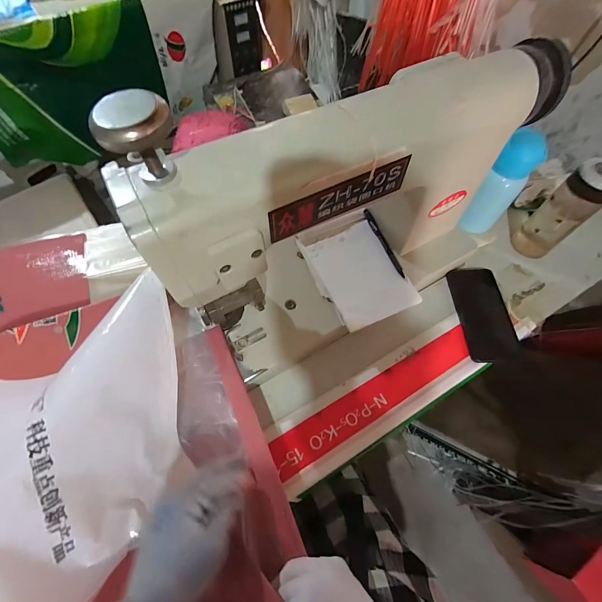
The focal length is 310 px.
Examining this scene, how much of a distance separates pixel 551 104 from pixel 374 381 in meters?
0.42

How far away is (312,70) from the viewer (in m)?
1.33

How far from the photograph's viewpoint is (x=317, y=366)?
1.559 ft

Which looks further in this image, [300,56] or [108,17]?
[300,56]

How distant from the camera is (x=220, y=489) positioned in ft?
0.99

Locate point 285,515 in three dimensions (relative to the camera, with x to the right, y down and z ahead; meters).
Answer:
(-0.017, 0.236, 0.338)

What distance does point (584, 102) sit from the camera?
2.223 feet

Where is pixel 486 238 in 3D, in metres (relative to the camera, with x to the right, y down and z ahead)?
(0.364, -0.123, 0.604)

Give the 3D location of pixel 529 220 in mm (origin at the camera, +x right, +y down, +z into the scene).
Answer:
(407, -143, 547)

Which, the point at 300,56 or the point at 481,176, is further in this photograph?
the point at 300,56

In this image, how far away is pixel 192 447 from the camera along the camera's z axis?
0.40 m

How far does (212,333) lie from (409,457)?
2.982ft

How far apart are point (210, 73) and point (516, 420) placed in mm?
1744

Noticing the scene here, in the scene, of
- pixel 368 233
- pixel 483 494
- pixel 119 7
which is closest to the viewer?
pixel 368 233

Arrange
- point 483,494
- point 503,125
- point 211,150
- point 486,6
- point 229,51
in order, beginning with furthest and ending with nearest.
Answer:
point 229,51
point 483,494
point 486,6
point 503,125
point 211,150

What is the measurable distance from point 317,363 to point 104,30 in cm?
136.8

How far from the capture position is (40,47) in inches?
39.11

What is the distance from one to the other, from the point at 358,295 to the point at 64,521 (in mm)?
409

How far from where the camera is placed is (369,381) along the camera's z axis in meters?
0.47

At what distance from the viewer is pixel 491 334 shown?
3.222 ft

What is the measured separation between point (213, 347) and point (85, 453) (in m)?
0.18

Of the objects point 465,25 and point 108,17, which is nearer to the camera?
point 465,25

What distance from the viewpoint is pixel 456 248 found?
517 millimetres
